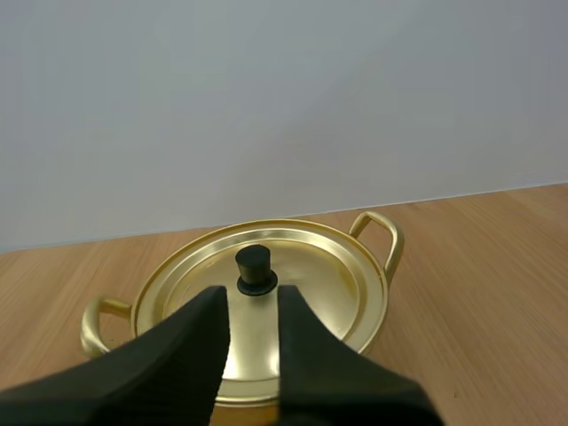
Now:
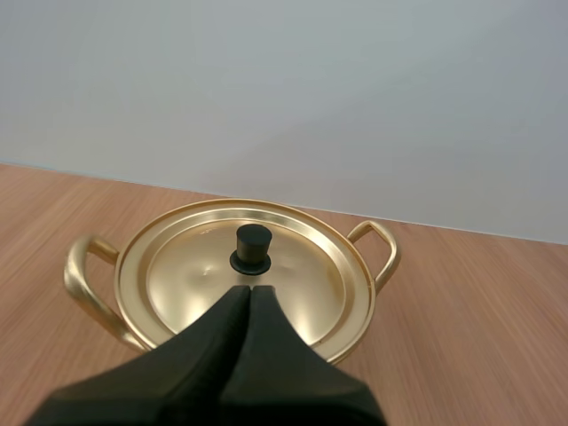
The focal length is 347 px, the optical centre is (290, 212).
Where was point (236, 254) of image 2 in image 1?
[241, 279]
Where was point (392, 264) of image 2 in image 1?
[397, 248]
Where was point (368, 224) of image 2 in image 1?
[365, 215]
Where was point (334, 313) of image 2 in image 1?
[351, 309]
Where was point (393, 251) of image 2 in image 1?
[394, 235]
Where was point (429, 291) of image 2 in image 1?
[450, 264]
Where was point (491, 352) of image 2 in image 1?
[528, 310]
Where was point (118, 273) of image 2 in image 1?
[134, 325]
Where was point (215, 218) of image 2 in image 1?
[216, 250]
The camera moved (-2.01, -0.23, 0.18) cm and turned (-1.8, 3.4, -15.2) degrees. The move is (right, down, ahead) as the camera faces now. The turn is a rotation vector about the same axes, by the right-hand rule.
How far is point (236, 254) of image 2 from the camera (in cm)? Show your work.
Same point in image 1: (241, 279)
Lens distortion: small
Without the rotation = (241, 279) rotated by (1.8, -3.4, 15.2) degrees = (206, 251)
Parallax in x = 206 - 236 = -30 px
Pixels from centre = 206 - 290 = -84 px
Depth = (focal length · move right - pixels from centre · move ahead) / parallax = (347 · (-2.01) - (-84) · 0.18) / (-30) = (-697.47 - (-15.12)) / (-30) = -682.35 / (-30) = 22.7 cm
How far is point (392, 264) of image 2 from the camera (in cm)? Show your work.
Same point in image 1: (397, 248)
Lens distortion: small
Without the rotation = (397, 248) rotated by (1.8, -3.4, 15.2) degrees = (363, 260)
Parallax in x = 363 - 392 = -29 px
Pixels from centre = 363 - 290 = 73 px
Depth = (focal length · move right - pixels from centre · move ahead) / parallax = (347 · (-2.01) - 73 · 0.18) / (-29) = (-697.47 - 13.14) / (-29) = -710.61 / (-29) = 24.5 cm
